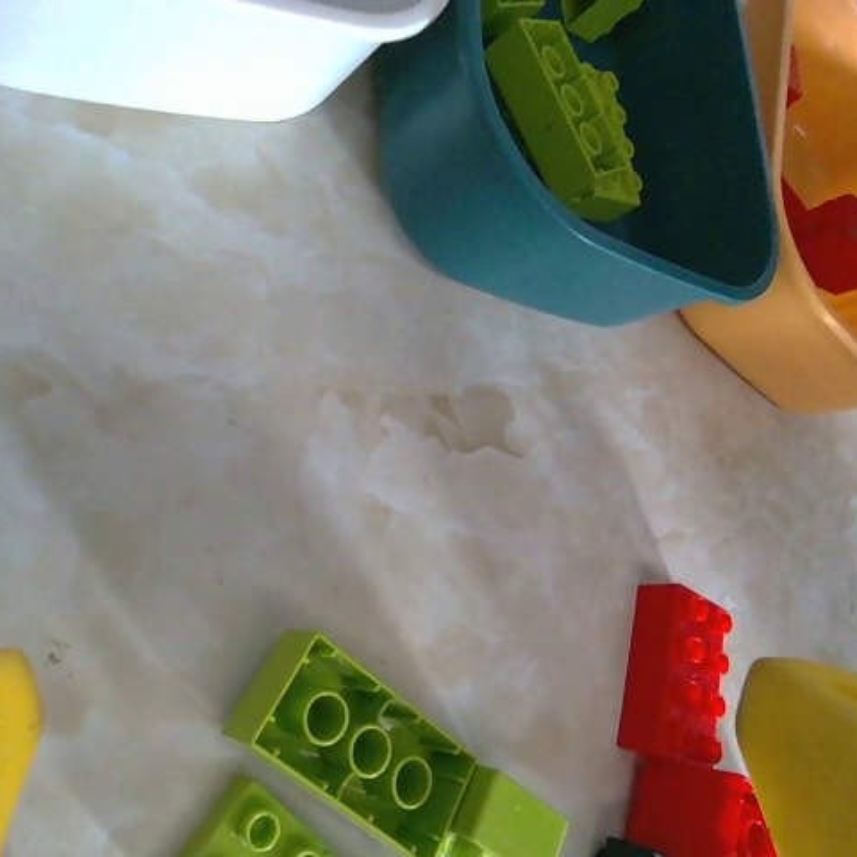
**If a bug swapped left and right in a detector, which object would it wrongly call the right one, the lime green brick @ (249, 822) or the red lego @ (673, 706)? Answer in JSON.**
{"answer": "the lime green brick"}

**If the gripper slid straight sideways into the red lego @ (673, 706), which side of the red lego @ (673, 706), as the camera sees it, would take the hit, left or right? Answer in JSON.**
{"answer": "left"}

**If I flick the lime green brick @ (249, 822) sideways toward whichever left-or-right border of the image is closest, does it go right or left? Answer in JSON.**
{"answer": "left"}

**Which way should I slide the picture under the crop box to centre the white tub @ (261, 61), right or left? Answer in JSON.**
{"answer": "right"}

